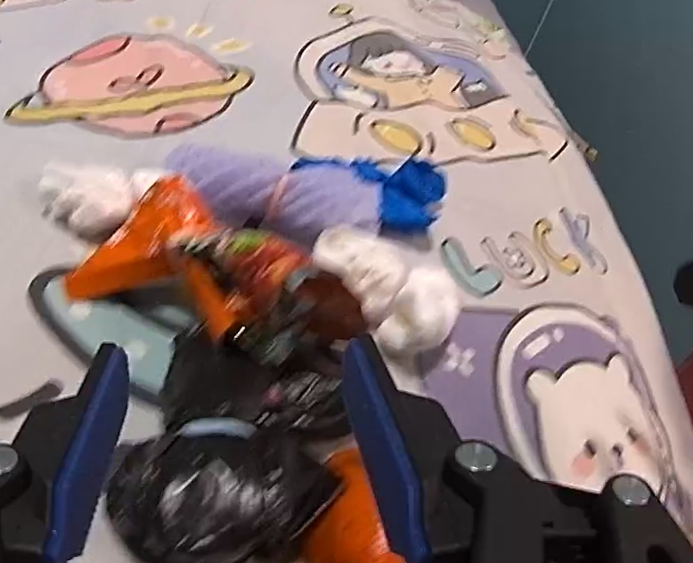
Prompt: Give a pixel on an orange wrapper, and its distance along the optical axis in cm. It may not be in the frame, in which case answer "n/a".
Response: x=173, y=255, 23.4 cm

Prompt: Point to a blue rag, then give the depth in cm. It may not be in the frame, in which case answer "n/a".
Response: x=404, y=188, 35.1 cm

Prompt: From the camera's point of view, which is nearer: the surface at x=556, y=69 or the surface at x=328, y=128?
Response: surface at x=328, y=128

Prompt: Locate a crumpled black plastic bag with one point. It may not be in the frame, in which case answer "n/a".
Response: x=208, y=495

